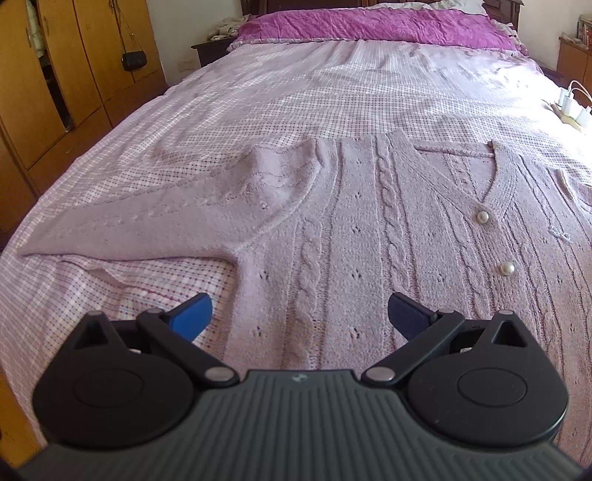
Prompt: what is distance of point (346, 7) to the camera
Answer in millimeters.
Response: 1395

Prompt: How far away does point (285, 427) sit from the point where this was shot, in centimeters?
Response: 4.5

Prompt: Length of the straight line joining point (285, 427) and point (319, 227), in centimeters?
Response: 21.2

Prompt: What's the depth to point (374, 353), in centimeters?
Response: 16.6

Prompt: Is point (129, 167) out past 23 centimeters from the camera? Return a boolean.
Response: true

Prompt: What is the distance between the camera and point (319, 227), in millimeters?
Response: 252

